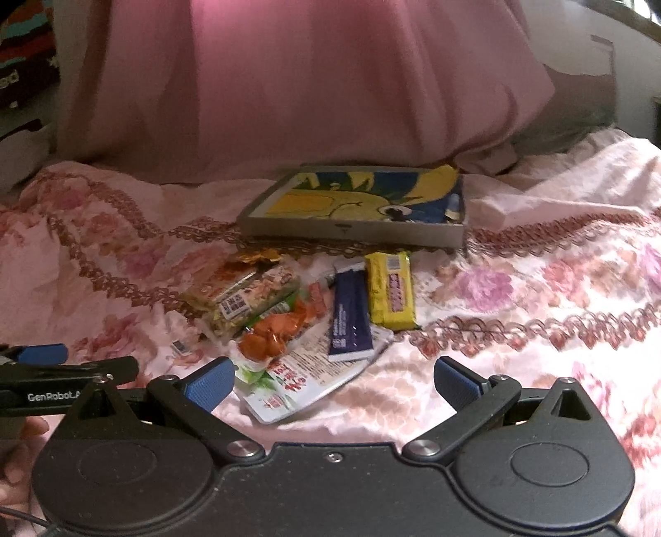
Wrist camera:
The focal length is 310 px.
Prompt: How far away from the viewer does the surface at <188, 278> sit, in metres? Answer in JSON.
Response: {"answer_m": 0.440}

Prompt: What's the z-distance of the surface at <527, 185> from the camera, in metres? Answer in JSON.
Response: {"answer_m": 0.489}

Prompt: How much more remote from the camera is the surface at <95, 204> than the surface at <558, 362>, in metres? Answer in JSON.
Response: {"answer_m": 0.257}

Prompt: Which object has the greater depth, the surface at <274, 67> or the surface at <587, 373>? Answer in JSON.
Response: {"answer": "surface at <274, 67>"}

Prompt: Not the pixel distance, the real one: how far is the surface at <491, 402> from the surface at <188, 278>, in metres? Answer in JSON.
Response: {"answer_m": 0.457}

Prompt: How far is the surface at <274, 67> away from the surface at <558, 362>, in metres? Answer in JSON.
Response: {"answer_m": 0.803}

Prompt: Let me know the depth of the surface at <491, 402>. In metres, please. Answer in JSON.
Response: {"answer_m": 0.070}

